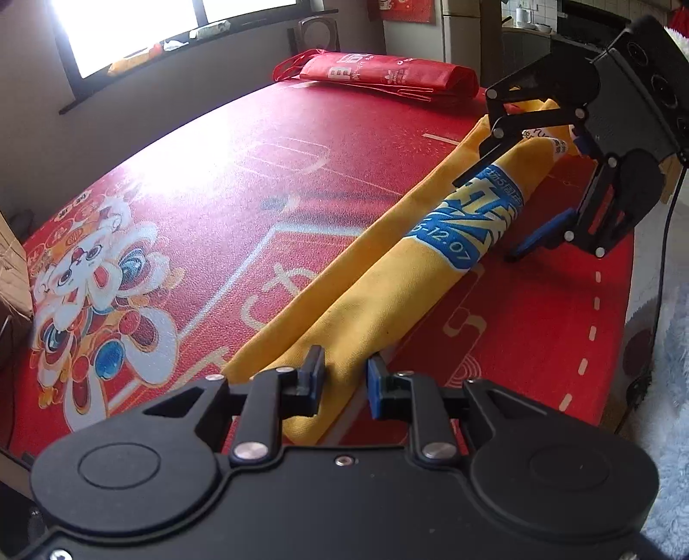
Operator: Quick one: depth of the point at (173,182) (millimetres)?
Robot: 404 mm
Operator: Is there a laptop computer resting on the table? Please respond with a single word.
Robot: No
Operator: Given 300 mm, is the spot at (387,276) nearer the camera than that?
Robot: yes
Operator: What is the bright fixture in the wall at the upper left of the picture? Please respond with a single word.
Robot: Window
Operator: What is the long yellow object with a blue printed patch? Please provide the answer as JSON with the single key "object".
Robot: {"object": "folded cloth"}
Operator: Please report the distance between the lens and the point at (450,430). [millimetres]
Robot: 69 mm
Operator: how much farther is the point at (247,362) compared to the point at (139,512)
[millimetres]
Robot: 140 mm
